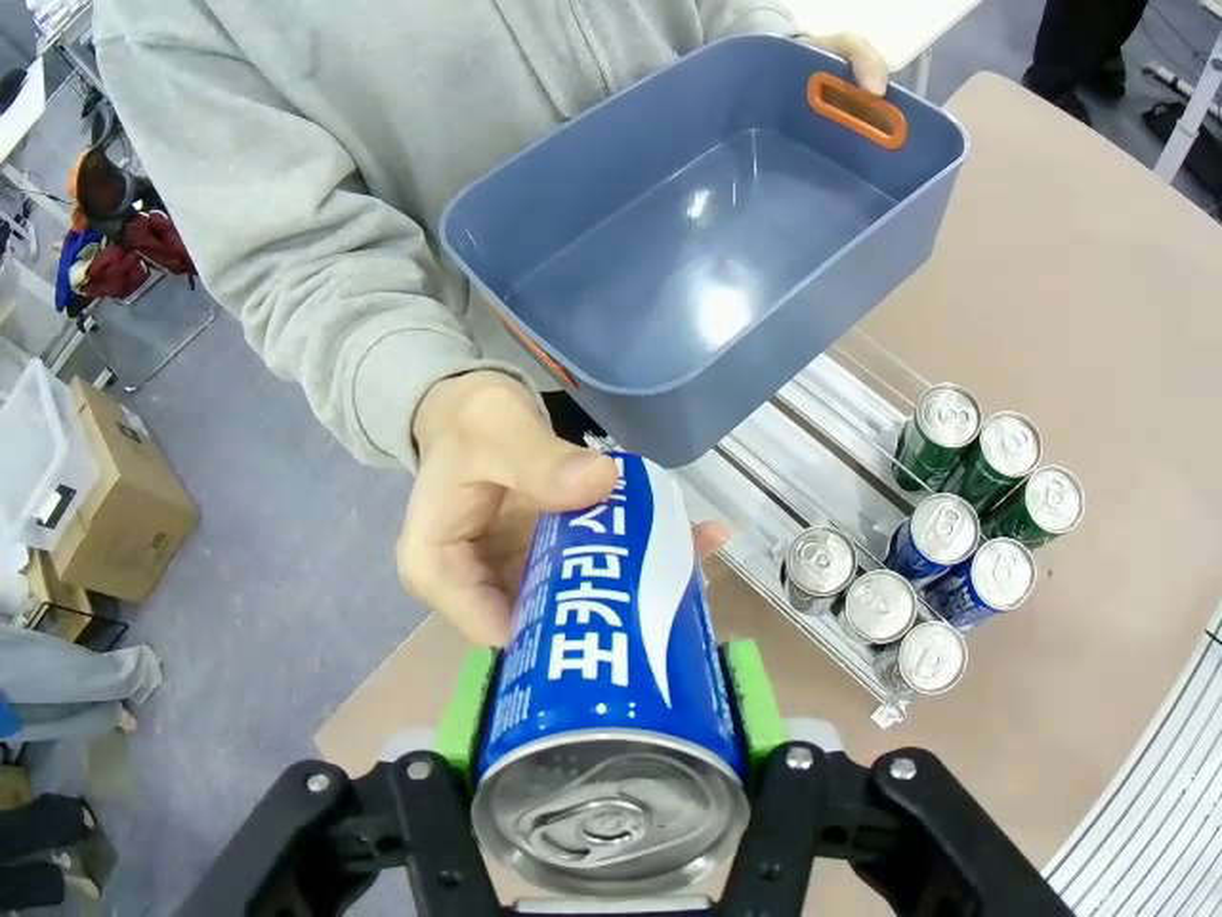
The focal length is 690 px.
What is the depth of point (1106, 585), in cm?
52.4
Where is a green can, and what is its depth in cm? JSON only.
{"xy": [940, 430], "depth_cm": 46.9}
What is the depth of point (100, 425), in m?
1.630
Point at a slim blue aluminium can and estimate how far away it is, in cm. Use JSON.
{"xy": [613, 759], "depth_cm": 10.4}
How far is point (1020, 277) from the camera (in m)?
0.638
